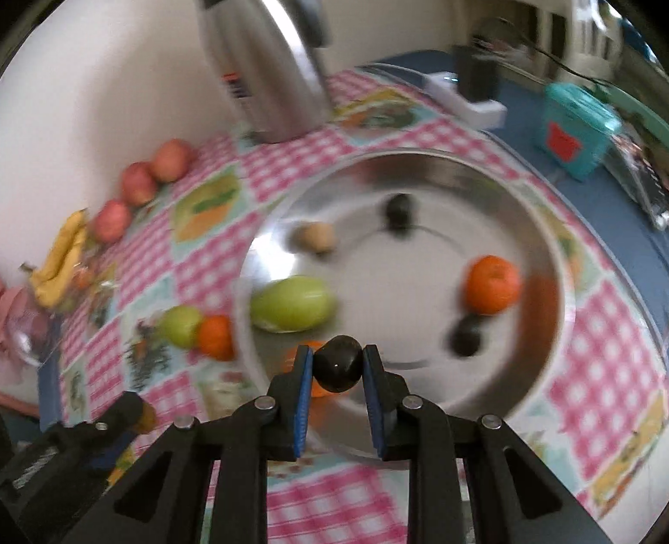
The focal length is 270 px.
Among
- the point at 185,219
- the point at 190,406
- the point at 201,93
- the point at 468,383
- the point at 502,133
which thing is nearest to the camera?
the point at 468,383

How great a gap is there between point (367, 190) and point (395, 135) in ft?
0.32

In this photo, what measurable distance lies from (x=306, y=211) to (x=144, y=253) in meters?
0.26

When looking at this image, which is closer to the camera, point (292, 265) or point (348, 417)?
point (348, 417)

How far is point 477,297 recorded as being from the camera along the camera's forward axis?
14.8cm

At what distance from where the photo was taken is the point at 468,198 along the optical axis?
0.19 meters

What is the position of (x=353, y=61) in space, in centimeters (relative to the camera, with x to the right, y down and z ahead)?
(3.5, -40.1, 38.3)

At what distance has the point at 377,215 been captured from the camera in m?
0.22

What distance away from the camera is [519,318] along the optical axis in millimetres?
150

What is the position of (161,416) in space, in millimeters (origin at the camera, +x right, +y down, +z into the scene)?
(-174, 141, 192)

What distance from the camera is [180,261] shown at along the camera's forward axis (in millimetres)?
269

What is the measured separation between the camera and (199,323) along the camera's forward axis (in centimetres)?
19.7

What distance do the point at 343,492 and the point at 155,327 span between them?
9.81 inches

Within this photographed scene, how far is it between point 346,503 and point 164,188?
1.615 ft

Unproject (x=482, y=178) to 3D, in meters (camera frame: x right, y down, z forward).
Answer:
(0.118, -0.076, 0.179)

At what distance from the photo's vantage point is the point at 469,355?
0.15 meters

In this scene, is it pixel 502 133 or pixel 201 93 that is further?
pixel 201 93

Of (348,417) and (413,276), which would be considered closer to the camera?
(348,417)

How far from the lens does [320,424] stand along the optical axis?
142mm

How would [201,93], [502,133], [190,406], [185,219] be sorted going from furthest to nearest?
[201,93], [185,219], [502,133], [190,406]

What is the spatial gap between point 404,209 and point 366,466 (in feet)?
0.62

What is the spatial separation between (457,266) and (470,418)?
110 millimetres

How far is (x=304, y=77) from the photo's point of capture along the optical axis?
25.3 cm
